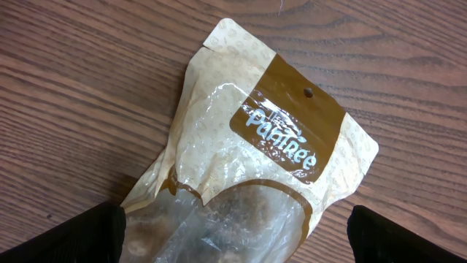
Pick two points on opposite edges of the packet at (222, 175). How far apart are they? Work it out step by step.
Physical size ≈ 12.0 cm
Opposite edges: (169, 135), (305, 237)
Size in the image = sqrt((305 - 169)^2 + (237 - 135)^2) = 170 px
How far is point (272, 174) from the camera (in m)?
0.15
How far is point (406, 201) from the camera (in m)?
0.19
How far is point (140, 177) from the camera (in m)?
0.17
